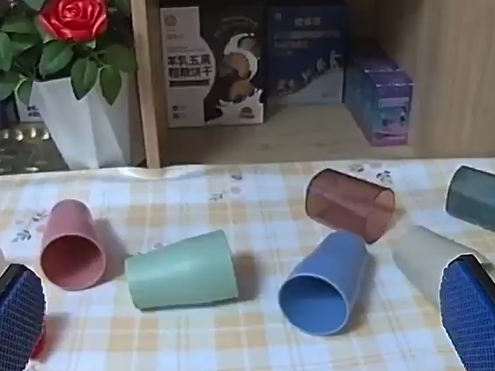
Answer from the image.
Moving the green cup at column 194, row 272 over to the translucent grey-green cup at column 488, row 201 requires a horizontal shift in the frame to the right.
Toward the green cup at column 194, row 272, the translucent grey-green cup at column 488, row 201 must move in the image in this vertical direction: down.
